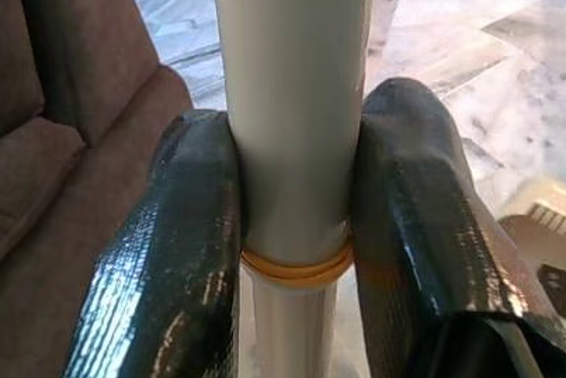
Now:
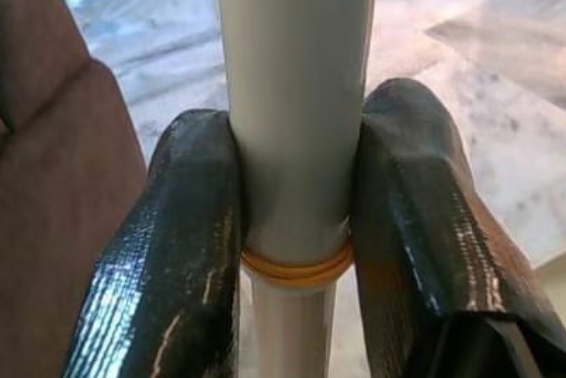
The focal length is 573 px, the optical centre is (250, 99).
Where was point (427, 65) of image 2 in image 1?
[489, 64]
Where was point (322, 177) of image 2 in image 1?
on the gripper
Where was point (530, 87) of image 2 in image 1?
out of view
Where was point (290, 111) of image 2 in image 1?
moved
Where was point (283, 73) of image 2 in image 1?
moved
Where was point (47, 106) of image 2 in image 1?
[119, 116]
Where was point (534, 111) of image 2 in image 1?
out of view
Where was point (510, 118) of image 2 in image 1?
out of view
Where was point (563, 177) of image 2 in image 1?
out of view
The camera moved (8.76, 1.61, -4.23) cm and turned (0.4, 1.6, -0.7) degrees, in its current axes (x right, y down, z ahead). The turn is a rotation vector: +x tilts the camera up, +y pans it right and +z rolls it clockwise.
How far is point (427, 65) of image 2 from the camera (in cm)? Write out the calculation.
In image 1: (489, 64)
Lens distortion: small
Without the rotation = (489, 64) rotated by (-0.4, -1.6, 0.7) degrees = (471, 71)
Parallax in x = 471 - 427 = 44 px
Pixels from centre = 471 - 250 = 221 px
Depth = (focal length * move right - pixels from centre * move ahead) / parallax = (573 * 8.76 - 221 * (-4.23)) / 44 = (5019.48 - (-934.83)) / 44 = 5954.31 / 44 = 135.3 cm
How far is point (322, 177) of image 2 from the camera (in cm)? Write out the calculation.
In image 1: it moves with the camera, so can't triangulate
Depth by eye ≈ 8.6 cm
